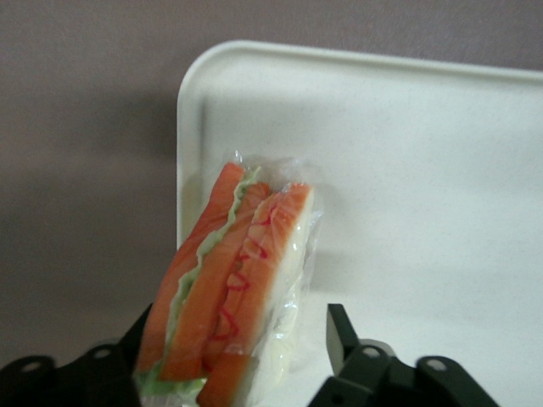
<question>How far apart are the spot at (x=392, y=53) and the spot at (x=254, y=41) in real space, point to point in centimetres? Use a full sentence.</question>
<answer>The segment joining the spot at (x=392, y=53) and the spot at (x=254, y=41) has a length of 6.9 cm.</answer>
<question>Tell me the distance from the viewpoint to the spot at (x=216, y=159). Measure in centimetres. Use a full sentence.</question>
<answer>The spot at (x=216, y=159) has a depth from the camera of 18.6 cm.</answer>
<question>What distance is there between the spot at (x=456, y=365) and the spot at (x=160, y=300) in centimetres? Use a full sentence.</question>
<answer>A string stretched from the spot at (x=456, y=365) to the spot at (x=160, y=300) would measure 10.4 cm.</answer>
<question>Who is nearer to the camera, the spot at (x=160, y=300) or the spot at (x=392, y=53)? Use a full sentence.</question>
<answer>The nearer to the camera, of the spot at (x=160, y=300) and the spot at (x=392, y=53), is the spot at (x=160, y=300).</answer>
